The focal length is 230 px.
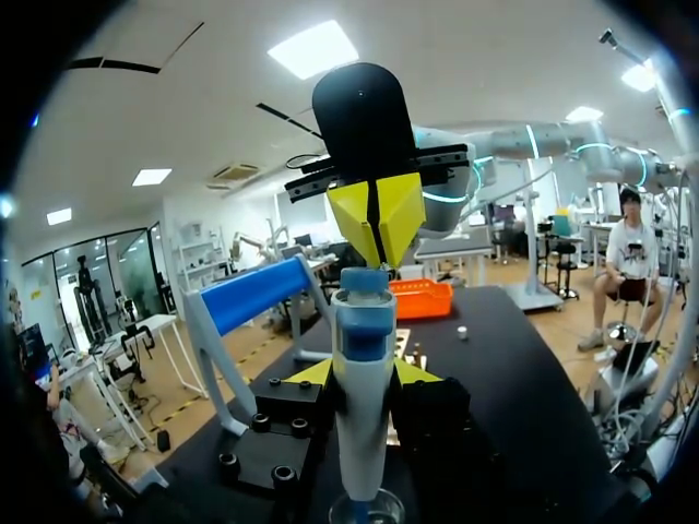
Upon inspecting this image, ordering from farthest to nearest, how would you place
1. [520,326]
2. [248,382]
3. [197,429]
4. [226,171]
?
[226,171], [248,382], [197,429], [520,326]

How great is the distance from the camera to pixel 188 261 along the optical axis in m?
3.78

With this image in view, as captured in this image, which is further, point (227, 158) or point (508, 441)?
point (227, 158)

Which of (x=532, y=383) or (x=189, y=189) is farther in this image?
(x=189, y=189)

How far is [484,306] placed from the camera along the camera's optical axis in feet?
2.25

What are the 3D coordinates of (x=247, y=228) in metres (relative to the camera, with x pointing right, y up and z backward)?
(-2.945, 1.150, -5.456)

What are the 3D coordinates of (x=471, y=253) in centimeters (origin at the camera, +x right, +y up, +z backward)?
(94.0, 16.2, -181.7)

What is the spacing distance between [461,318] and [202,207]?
214.89 inches

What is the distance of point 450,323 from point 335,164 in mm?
588

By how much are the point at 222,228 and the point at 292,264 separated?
17.556ft

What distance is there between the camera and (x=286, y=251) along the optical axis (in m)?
2.49

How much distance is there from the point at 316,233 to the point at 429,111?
4.28 meters

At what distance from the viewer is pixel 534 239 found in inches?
79.94

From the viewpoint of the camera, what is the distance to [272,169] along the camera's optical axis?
425.2cm

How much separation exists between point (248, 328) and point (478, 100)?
4581 millimetres

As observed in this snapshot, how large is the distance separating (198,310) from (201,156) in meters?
3.59

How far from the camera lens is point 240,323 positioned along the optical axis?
303 millimetres

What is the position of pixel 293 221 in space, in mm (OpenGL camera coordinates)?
(-1914, 1472, -6290)

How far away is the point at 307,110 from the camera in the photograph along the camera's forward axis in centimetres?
226.8

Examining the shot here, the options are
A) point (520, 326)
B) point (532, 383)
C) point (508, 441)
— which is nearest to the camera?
point (508, 441)

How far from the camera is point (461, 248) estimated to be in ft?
6.30

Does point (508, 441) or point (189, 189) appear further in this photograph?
point (189, 189)

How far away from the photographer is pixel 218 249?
4455 mm
